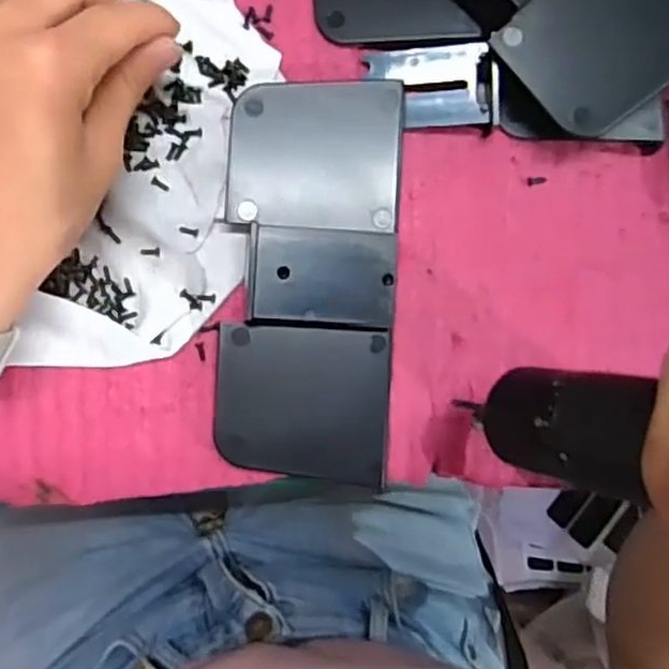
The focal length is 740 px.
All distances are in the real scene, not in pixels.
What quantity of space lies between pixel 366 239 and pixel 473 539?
358mm

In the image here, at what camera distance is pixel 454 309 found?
334mm

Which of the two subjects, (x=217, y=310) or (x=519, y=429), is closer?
(x=519, y=429)

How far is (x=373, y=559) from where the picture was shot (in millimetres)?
518

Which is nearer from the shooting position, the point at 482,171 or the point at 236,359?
the point at 236,359

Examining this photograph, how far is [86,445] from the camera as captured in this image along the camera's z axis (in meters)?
0.308

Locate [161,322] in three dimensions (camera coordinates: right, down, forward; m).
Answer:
(-0.073, -0.005, 0.308)

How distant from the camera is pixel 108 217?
30.7 cm

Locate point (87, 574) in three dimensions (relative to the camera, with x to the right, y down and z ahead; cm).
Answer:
(-17.1, 16.5, 51.2)

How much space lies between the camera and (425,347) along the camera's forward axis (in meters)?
0.332

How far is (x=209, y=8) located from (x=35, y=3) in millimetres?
98

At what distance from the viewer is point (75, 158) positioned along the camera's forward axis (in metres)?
0.241

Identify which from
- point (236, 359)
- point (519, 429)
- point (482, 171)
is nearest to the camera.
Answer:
point (519, 429)

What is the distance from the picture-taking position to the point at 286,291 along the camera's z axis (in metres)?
0.291

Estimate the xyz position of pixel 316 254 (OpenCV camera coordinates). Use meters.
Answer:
(-0.008, -0.032, 0.291)

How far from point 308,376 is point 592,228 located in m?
0.149

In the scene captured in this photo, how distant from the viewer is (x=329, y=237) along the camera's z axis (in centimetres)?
29.1

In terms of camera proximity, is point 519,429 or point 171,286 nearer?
point 519,429

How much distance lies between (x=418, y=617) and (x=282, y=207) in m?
0.295

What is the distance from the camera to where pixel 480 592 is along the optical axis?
0.558 m

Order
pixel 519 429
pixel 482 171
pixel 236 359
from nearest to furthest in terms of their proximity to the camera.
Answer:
pixel 519 429 → pixel 236 359 → pixel 482 171

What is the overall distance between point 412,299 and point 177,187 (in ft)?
0.373

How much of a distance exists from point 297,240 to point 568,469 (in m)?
0.131
